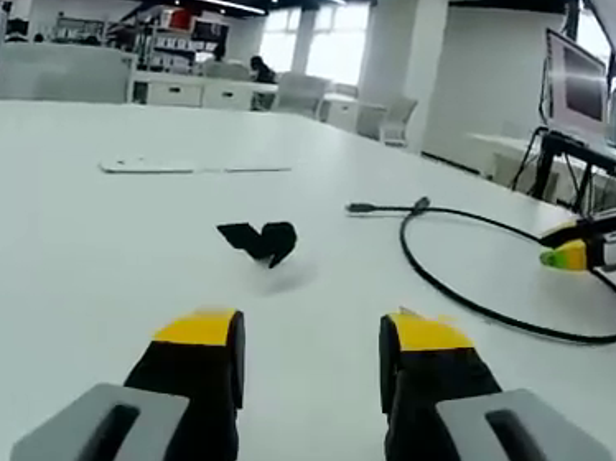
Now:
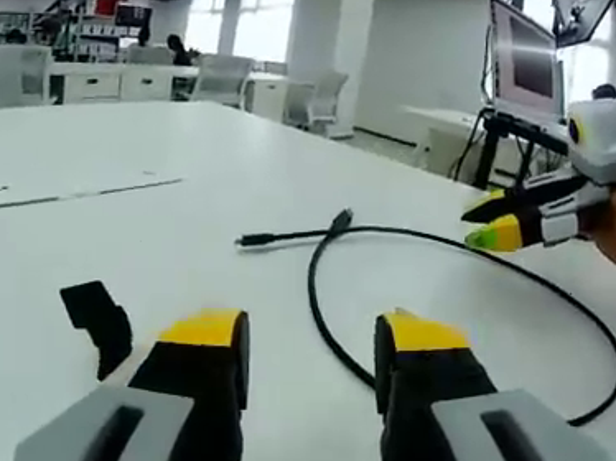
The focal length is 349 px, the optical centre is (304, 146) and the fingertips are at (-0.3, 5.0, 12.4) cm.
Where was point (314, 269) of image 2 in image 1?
[404, 235]
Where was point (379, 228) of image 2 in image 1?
[455, 211]
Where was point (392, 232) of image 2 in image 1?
[466, 216]
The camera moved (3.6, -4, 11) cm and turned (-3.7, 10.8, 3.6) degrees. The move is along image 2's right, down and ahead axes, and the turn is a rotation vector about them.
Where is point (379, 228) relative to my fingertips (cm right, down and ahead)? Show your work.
In image 1: (455, 211)
Lens distortion: noticeable, but triangulation still works here
Corrected for the turn = (455, 211) rotated by (3.7, -10.8, -3.6) degrees = (384, 178)
Disparity in y = 178 - 228 = -50 px
Pixels from centre = 178 - 146 = 32 px
Depth = (focal length · move down - pixels from centre · move ahead) / disparity = (349 · (-4) - 32 · 11) / (-50) = (-1396 - 352) / (-50) = -1748 / (-50) = 35.0 cm
Right of the camera ≈ 7.8 cm
Down from the camera ≈ 8.4 cm
Offset = (right, down, depth) - fingertips = (7.8, 8.4, 35.0) - (-0.3, 5.0, 12.4) = (8.1, 3.4, 22.6) cm
Between the fingers? no
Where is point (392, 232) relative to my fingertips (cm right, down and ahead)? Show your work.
In image 1: (466, 216)
Lens distortion: noticeable, but triangulation still works here
Corrected for the turn = (466, 216) rotated by (3.7, -10.8, -3.6) degrees = (394, 181)
Disparity in y = 181 - 232 = -51 px
Pixels from centre = 181 - 146 = 35 px
Depth = (focal length · move down - pixels from centre · move ahead) / disparity = (349 · (-4) - 35 · 11) / (-51) = (-1396 - 385) / (-51) = -1781 / (-51) = 34.9 cm
Right of the camera ≈ 9.2 cm
Down from the camera ≈ 9.0 cm
Offset = (right, down, depth) - fingertips = (9.2, 9.0, 34.9) - (-0.3, 5.0, 12.4) = (9.5, 4.0, 22.5) cm
Between the fingers? no
